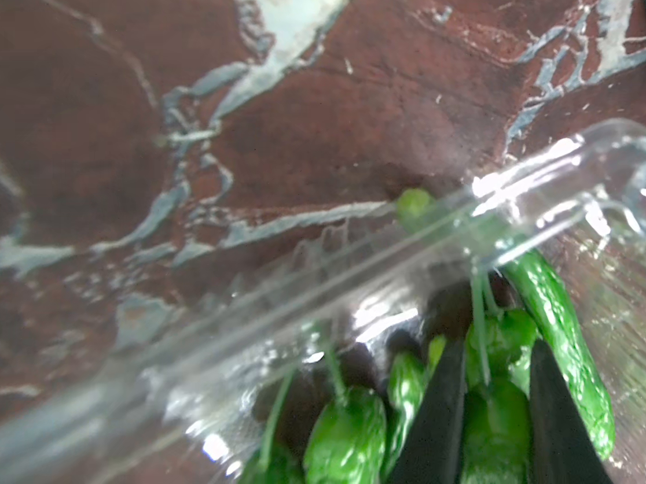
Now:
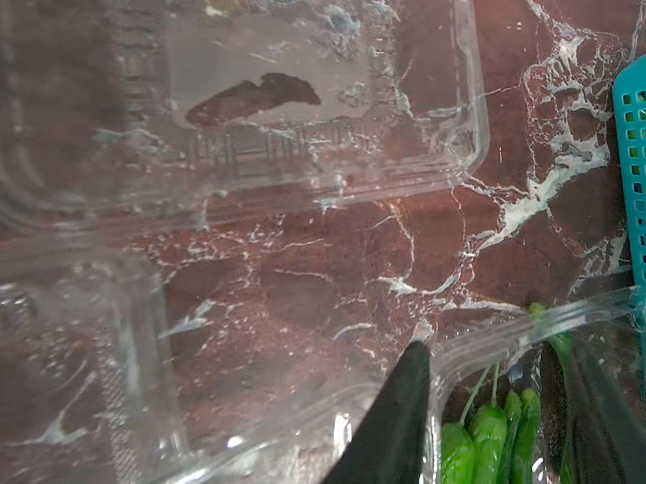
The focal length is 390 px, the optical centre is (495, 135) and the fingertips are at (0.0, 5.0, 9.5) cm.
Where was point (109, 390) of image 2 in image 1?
out of view
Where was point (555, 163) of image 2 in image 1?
out of view
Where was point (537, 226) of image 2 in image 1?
[376, 20]
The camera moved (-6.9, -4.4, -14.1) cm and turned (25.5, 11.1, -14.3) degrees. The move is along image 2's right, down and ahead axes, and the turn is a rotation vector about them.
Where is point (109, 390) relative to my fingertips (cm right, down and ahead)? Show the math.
Match in image 1: out of view, so can't triangulate
Estimated depth: about 13.4 cm
Right of the camera: about -13.3 cm
Down from the camera: about 8.3 cm
Offset = (right, down, depth) - fingertips = (-13.3, 8.3, 13.4) - (0.0, 5.0, 9.5) = (-13.3, 3.3, 3.9) cm
If I closed now, would that point be between the fingertips? no
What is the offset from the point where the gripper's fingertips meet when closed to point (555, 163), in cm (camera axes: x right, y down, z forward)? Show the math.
Match in image 1: out of view, so can't triangulate
Estimated depth: about 24.1 cm
Right of the camera: about 3.8 cm
Down from the camera: about 1.6 cm
Offset = (right, down, depth) - fingertips = (3.8, 1.6, 24.1) - (0.0, 5.0, 9.5) = (3.8, -3.4, 14.6) cm
If I closed now, would that point be between the fingertips? no
